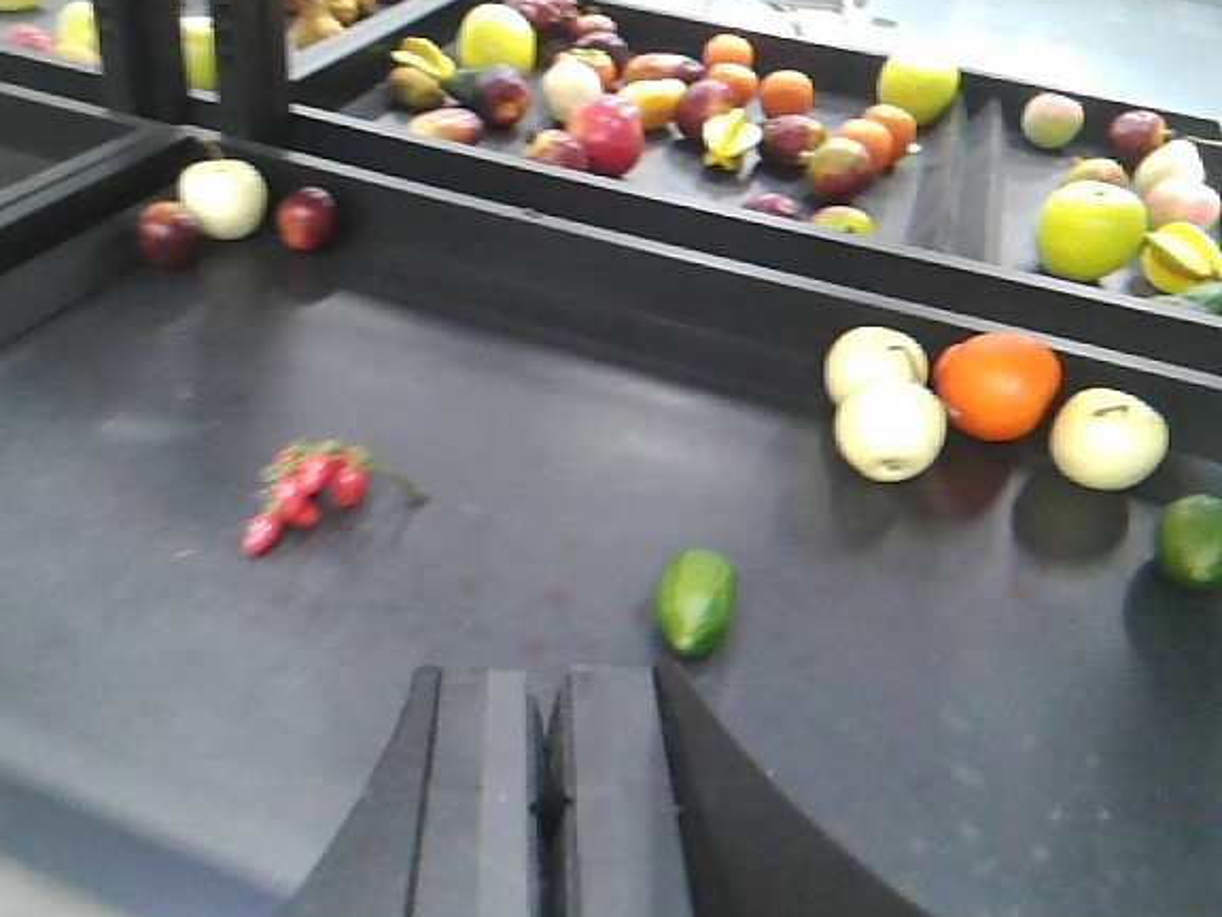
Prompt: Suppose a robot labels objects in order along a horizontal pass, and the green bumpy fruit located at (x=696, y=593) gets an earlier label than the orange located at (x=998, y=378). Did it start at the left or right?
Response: left

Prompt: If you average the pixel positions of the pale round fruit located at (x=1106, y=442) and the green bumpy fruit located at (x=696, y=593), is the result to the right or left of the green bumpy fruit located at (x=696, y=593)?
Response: right

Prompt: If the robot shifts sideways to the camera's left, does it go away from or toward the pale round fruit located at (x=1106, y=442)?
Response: away from

